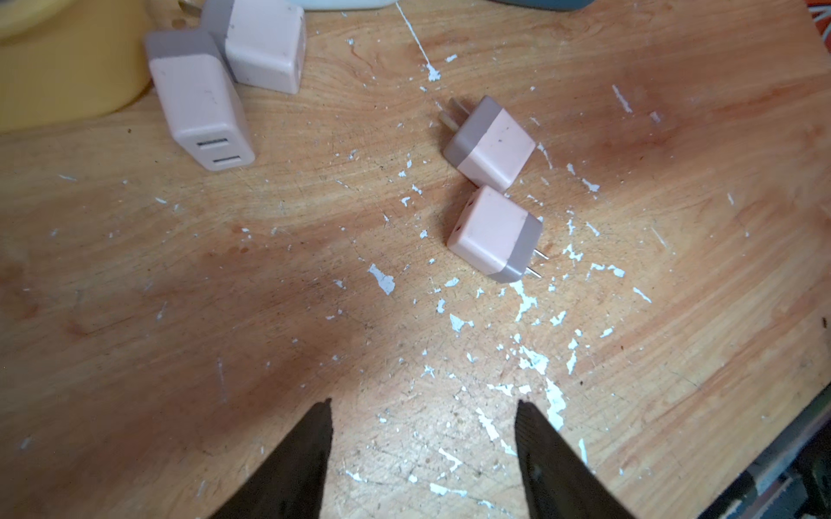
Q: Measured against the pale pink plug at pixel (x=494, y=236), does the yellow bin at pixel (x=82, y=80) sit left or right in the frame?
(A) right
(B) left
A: (B) left
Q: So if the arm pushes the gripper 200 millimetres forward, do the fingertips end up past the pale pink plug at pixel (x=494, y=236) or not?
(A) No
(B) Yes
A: (B) Yes
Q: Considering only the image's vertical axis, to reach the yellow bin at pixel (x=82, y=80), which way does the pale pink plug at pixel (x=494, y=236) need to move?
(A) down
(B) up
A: (B) up
